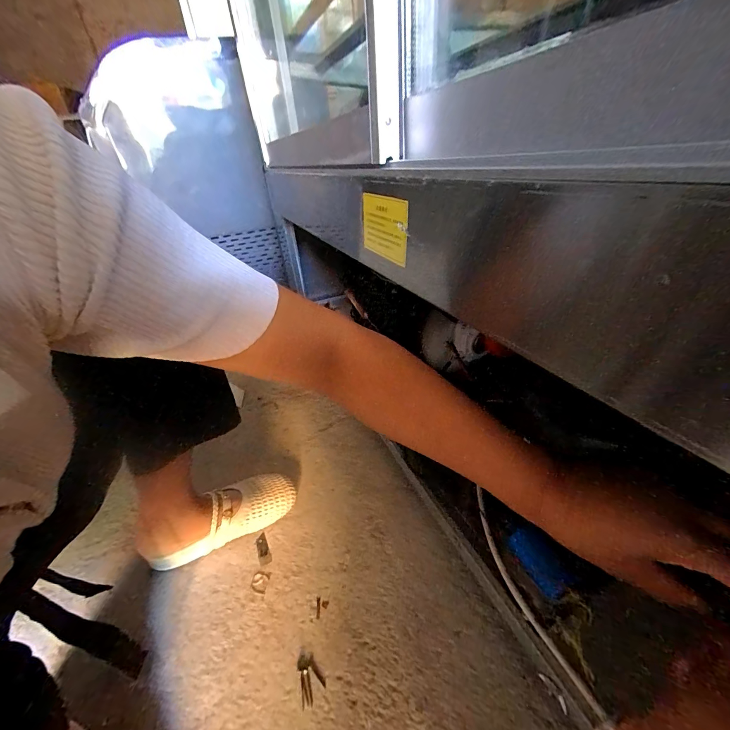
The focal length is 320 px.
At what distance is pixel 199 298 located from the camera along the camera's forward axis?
18.9 centimetres

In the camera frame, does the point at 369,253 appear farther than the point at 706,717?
Yes

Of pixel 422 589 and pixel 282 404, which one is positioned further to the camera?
pixel 282 404

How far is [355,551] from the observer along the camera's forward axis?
0.527 metres

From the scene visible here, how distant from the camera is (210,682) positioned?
40.8 centimetres

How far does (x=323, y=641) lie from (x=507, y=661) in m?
0.237

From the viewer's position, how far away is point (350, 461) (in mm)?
683

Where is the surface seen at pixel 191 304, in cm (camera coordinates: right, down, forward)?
(-10.2, -3.6, 18.7)

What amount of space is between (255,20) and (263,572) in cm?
108.9

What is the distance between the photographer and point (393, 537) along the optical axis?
1.780 ft

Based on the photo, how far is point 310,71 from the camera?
81.2 centimetres

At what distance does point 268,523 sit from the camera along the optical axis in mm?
567

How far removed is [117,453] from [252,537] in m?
0.265

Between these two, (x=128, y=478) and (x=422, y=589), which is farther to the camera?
(x=128, y=478)

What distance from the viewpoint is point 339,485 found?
25.09 inches

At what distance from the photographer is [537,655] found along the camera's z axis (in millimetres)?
325

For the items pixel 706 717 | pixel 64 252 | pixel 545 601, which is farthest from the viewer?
pixel 545 601

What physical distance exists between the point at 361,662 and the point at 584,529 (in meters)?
0.360

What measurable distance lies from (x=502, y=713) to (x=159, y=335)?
0.535 meters

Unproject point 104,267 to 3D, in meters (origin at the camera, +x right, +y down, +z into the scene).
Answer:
(-0.126, -0.047, 0.154)

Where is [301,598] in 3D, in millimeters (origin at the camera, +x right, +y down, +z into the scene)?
(-95, 349, 478)

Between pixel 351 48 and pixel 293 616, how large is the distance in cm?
106.2

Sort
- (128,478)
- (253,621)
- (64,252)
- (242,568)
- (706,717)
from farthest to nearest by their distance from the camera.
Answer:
1. (128,478)
2. (242,568)
3. (253,621)
4. (706,717)
5. (64,252)
